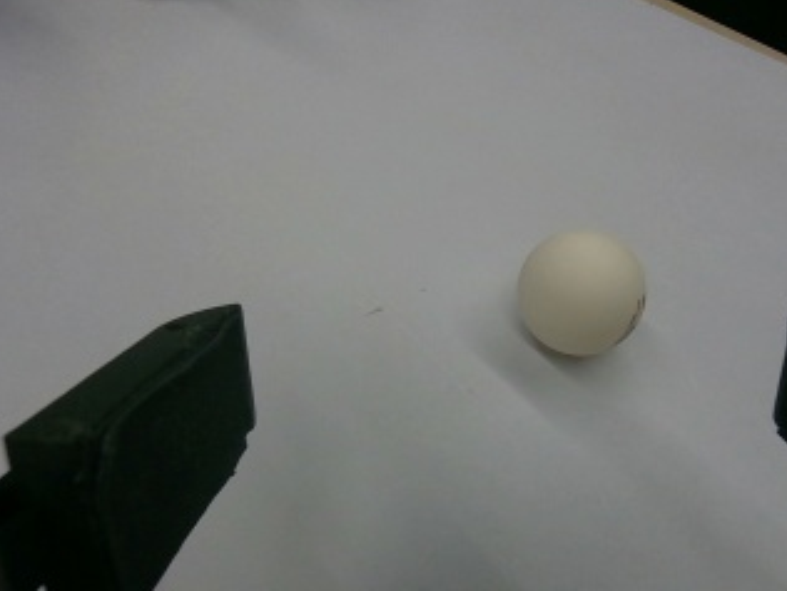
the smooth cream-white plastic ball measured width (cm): 3.7
